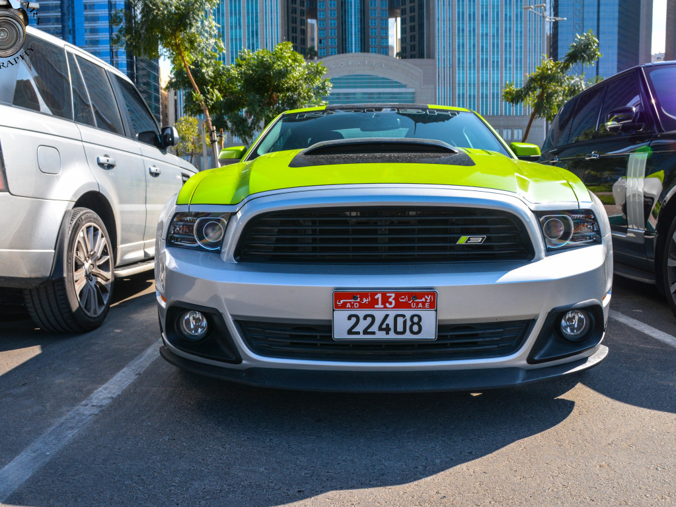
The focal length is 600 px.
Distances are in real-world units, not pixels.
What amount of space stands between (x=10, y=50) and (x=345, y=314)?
2.89 metres

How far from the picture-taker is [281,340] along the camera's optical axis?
2369 millimetres

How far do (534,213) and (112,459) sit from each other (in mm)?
1899

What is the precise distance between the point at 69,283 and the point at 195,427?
1670 mm

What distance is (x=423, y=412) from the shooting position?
2616 millimetres

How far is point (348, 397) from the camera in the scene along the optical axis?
282 centimetres

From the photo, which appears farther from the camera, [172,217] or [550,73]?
[550,73]

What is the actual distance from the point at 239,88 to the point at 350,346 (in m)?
26.1

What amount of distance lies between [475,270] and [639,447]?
35.5 inches

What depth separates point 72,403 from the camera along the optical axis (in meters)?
2.78

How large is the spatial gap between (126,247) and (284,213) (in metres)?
2.70

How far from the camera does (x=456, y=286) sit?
2.24 meters

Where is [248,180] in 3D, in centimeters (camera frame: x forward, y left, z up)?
(272, 41, 33)

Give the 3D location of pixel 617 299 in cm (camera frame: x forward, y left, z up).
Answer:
(487, -230, -38)

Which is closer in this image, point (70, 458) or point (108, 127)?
point (70, 458)

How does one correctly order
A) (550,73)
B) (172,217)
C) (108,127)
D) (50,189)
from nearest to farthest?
(172,217)
(50,189)
(108,127)
(550,73)

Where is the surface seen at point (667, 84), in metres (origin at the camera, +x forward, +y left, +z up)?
(4.55, -2.52, 1.29)

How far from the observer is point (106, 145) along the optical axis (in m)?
4.39

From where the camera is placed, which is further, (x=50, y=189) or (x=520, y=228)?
(x=50, y=189)

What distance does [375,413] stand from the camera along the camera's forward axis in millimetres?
2613

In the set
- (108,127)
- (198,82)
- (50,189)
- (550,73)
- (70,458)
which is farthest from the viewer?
(550,73)

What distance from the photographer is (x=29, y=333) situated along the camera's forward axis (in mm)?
4067

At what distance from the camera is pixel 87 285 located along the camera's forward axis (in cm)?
396
